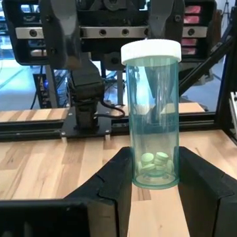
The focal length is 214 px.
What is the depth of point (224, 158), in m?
0.466
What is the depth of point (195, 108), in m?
0.686
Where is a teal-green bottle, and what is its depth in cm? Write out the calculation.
Pixel: (150, 122)
Edges: (150, 39), (150, 189)
Size in pixels = 189 - 39 = 150 px
True size ~ 6.5 cm
Distance = focal length * true size / size in pixels = 214 * 6.5 / 150 = 9.3 cm
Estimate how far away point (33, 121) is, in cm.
58.3
